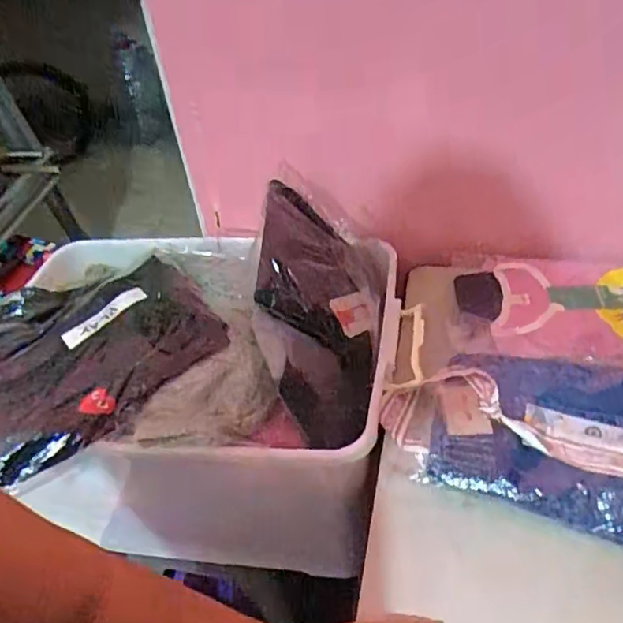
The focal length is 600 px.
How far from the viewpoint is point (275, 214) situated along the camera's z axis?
0.69 metres

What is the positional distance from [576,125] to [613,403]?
0.34 metres

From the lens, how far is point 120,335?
2.259 ft

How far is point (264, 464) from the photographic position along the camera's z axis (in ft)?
2.00

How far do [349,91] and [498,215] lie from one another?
50.1 centimetres

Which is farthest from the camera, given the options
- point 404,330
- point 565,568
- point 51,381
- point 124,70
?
point 124,70

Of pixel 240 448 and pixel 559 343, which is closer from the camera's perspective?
pixel 240 448

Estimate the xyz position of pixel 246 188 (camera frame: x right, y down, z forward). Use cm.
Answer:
(-8.5, -16.0, 78.2)

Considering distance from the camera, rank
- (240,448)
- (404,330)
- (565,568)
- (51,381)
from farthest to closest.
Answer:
(404,330) → (51,381) → (240,448) → (565,568)

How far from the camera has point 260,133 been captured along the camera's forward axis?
0.61 metres

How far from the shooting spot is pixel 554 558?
524 mm

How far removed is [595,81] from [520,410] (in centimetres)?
36.9

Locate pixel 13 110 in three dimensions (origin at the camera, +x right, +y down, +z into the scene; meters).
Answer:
(-0.770, -0.520, 1.547)

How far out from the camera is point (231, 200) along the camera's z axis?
829mm

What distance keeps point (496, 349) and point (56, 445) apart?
0.48m

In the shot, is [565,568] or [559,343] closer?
[565,568]

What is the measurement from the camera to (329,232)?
2.549ft

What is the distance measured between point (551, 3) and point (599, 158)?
0.38 metres

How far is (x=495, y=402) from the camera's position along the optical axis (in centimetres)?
59.9

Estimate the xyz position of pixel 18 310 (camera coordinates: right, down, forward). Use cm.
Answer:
(-38.8, -0.2, 79.5)

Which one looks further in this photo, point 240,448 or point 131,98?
point 131,98

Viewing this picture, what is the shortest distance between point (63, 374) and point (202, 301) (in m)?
0.18

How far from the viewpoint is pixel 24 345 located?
70.9 centimetres
